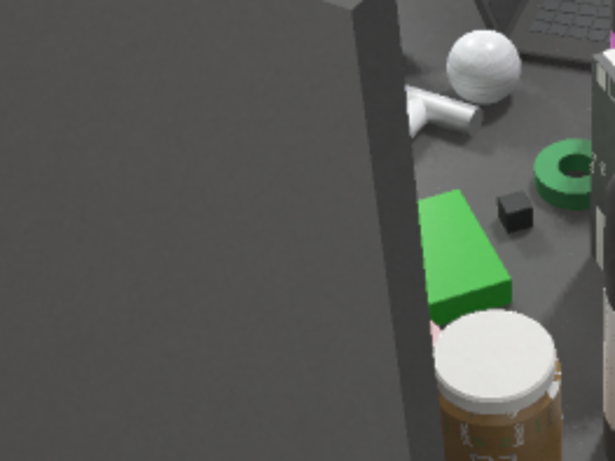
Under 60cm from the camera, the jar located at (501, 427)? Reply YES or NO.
NO.
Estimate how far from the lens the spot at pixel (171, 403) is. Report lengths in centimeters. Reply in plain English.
By my estimate, the spot at pixel (171, 403) is 60.7cm from the camera.
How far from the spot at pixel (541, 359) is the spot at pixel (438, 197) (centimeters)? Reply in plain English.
The Euclidean distance from the spot at pixel (438, 197) to the spot at pixel (541, 359) measures 32.8cm.
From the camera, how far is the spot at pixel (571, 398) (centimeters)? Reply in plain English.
The picture puts the spot at pixel (571, 398) at a depth of 103.9cm.
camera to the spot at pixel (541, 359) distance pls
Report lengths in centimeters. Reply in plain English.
The distance between the lens and the spot at pixel (541, 359) is 87.1cm.
